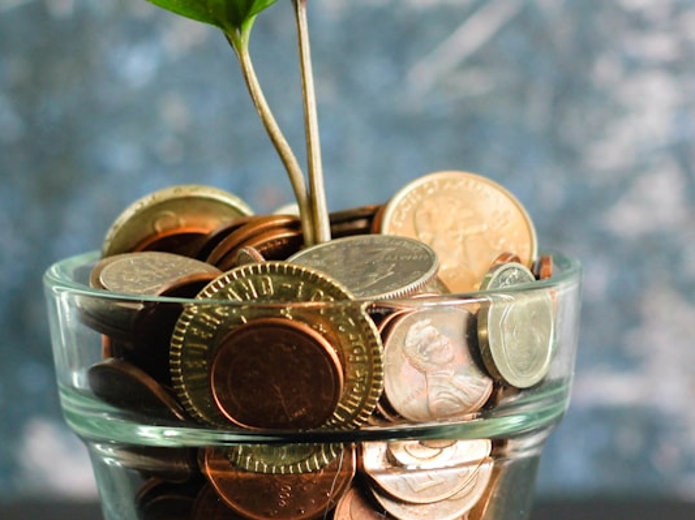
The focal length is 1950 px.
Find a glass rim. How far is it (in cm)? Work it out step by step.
Pixel: (68, 284)
Edges: (43, 284), (570, 284)
Apparent span = 570 − 43 = 527 px
Real span ≈ 6.5 cm
Depth = focal length × real span / apparent span = 1950 × 6.5 / 527 = 24.1 cm
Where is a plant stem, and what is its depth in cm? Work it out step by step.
Pixel: (274, 130)
Edges: (234, 33), (313, 243)
Apparent span = √((313 − 234)² + (243 − 33)²) = 224 px
Real span ≈ 2.8 cm
Depth = focal length × real span / apparent span = 1950 × 2.8 / 224 = 24.4 cm
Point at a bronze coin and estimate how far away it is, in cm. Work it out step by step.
Pixel: (171, 216)
Edges: (104, 236), (241, 200)
Apparent span = √((241 − 104)² + (236 − 200)²) = 142 px
Real span ≈ 1.9 cm
Depth = focal length × real span / apparent span = 1950 × 1.9 / 142 = 26.1 cm
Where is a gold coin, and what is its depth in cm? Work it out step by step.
Pixel: (283, 304)
Edges: (175, 327), (381, 362)
Apparent span = √((381 − 175)² + (362 − 327)²) = 209 px
Real span ≈ 2.3 cm
Depth = focal length × real span / apparent span = 1950 × 2.3 / 209 = 21.5 cm
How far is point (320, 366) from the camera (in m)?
0.213
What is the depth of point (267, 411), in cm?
21.6
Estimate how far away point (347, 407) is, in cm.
21.5
